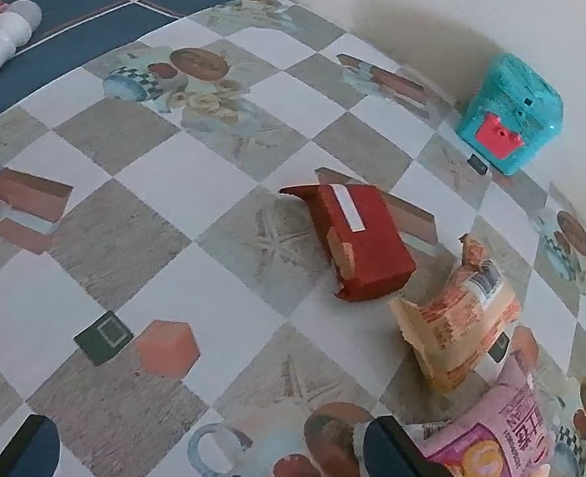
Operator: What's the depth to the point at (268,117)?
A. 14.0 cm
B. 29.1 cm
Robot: B
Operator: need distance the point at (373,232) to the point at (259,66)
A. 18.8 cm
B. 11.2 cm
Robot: A
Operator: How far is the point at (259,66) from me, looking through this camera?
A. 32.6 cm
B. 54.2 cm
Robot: A
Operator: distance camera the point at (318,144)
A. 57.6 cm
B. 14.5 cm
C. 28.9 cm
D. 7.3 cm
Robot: C
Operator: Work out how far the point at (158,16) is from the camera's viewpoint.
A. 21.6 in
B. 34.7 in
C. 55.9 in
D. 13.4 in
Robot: D
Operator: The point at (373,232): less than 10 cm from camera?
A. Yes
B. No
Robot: B
